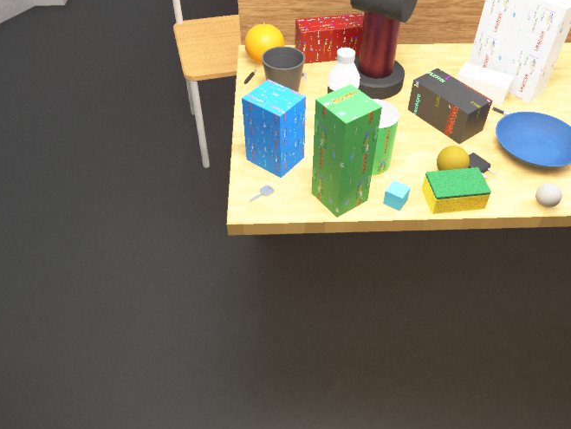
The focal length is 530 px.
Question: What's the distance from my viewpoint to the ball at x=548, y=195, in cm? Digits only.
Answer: 82

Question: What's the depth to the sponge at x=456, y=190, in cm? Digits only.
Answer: 82

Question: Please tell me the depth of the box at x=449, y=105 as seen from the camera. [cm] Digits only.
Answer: 93

